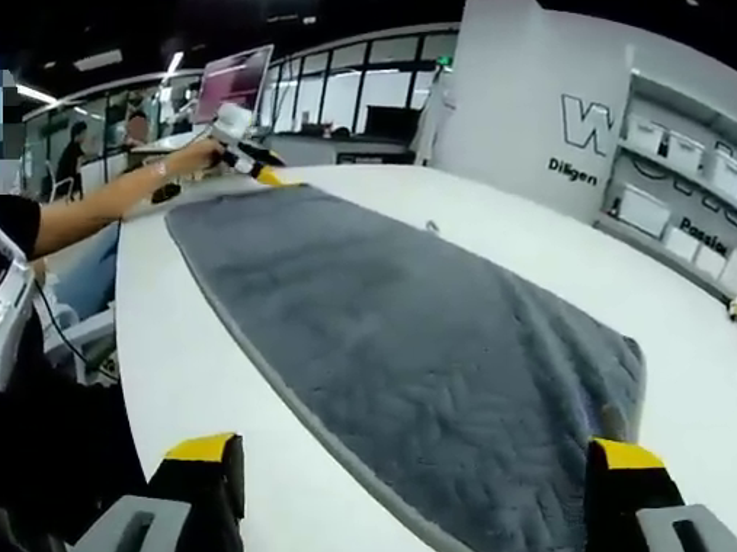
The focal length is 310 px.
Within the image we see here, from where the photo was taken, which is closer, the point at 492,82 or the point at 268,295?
the point at 268,295

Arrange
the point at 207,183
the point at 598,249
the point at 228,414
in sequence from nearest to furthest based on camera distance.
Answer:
1. the point at 228,414
2. the point at 598,249
3. the point at 207,183

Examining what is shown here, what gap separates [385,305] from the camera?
0.29 metres

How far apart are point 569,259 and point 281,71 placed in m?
7.06

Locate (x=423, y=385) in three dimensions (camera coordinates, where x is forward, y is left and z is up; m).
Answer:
(0.203, -0.038, -0.077)

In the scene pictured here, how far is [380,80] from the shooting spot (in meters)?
3.90

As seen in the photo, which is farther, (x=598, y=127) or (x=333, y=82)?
(x=333, y=82)

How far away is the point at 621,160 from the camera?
68.36 inches

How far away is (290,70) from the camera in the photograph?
5.24 m

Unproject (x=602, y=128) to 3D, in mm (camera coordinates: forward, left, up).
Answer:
(1789, -1870, 1304)

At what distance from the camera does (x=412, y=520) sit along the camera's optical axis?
0.12m

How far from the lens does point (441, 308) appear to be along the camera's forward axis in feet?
0.95

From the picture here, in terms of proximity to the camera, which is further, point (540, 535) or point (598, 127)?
point (598, 127)

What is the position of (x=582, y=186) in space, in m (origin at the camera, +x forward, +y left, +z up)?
(2.073, -1.770, 0.812)

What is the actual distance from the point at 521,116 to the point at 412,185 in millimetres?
2182

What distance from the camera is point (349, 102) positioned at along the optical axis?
441.7 centimetres

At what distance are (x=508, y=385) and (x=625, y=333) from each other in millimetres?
240

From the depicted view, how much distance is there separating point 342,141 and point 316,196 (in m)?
2.02

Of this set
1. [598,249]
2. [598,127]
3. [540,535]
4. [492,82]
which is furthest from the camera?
[492,82]

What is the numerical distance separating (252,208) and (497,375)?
18.99 inches

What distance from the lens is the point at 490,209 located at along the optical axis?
2.453 ft

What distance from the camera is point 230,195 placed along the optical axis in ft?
1.96

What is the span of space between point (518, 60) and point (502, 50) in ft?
0.62
